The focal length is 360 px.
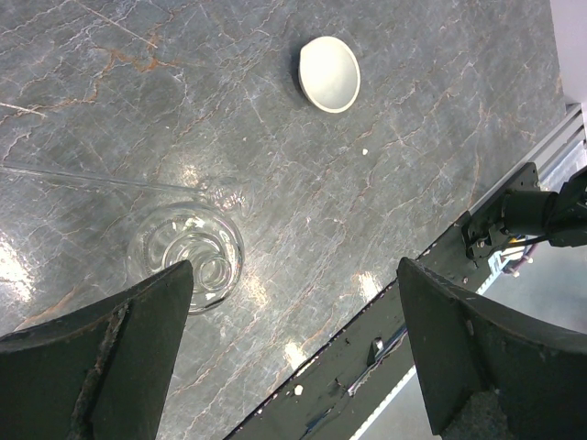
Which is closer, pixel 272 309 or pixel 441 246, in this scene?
pixel 272 309

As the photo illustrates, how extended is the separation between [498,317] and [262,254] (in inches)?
9.85

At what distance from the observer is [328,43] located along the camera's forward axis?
0.32 metres

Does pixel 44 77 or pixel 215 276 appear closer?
pixel 44 77

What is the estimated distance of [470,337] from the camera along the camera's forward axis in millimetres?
85

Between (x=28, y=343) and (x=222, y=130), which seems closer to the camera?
(x=28, y=343)

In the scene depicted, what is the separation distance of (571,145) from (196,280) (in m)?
0.70

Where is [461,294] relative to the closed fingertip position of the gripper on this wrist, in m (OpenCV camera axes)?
(0.048, 0.002, -0.049)

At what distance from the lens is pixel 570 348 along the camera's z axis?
2.20 inches

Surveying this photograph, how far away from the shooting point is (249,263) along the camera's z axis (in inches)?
12.40

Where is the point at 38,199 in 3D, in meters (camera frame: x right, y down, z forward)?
(-0.167, -0.014, 0.229)

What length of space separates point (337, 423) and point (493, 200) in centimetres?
35.9

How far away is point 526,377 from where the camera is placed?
0.06m

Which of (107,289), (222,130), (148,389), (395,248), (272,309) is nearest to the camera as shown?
(148,389)

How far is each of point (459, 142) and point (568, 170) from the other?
333mm

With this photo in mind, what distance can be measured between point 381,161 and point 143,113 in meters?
0.24

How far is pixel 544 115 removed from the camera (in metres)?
0.58

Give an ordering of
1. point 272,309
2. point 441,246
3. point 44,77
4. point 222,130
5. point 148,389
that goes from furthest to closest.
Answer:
point 441,246 → point 272,309 → point 222,130 → point 44,77 → point 148,389

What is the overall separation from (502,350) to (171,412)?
289mm

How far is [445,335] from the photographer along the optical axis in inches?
3.96

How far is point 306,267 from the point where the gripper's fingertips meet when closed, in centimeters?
20.1

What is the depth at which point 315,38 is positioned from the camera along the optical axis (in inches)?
13.06

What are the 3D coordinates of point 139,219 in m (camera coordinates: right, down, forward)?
(-0.117, -0.001, 0.263)

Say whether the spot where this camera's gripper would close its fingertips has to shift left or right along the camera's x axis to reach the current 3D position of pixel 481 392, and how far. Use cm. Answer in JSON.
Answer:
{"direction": "right", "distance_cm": 4.3}

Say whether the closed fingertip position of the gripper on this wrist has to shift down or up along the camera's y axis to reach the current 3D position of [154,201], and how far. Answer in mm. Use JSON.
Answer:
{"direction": "up", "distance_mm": 34}

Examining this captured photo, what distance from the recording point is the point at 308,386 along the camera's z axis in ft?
1.18

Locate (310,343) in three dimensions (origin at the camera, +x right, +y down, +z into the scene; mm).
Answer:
(12, 122, 358)
